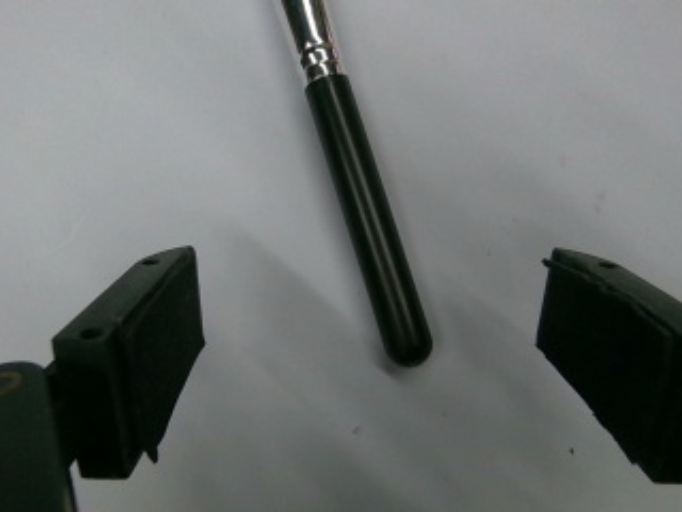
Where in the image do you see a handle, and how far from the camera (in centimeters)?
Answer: (363, 201), 11.3 centimeters
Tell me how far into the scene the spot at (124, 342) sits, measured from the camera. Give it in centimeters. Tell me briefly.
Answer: The camera is 6.3 centimeters from the spot at (124, 342).
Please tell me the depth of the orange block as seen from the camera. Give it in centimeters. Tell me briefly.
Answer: No orange block in view, so I can't say.
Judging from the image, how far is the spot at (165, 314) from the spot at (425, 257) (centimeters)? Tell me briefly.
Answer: Roughly 6.9 centimeters in a straight line.
